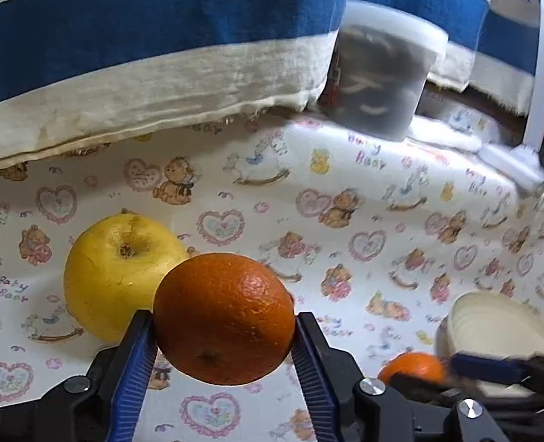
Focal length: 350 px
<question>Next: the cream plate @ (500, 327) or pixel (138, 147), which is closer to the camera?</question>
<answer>Pixel (138, 147) is nearer the lens.</answer>
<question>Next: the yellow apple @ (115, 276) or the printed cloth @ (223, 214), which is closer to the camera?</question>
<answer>The yellow apple is nearer the lens.</answer>
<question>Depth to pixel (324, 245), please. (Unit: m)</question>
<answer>It's about 0.297 metres away.</answer>
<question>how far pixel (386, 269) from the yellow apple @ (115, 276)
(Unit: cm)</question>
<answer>Roughly 24.5 centimetres.</answer>
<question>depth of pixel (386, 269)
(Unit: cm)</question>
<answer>32.2 centimetres.</answer>
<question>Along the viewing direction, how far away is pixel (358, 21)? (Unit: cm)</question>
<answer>Roughly 23.4 centimetres from the viewpoint.</answer>
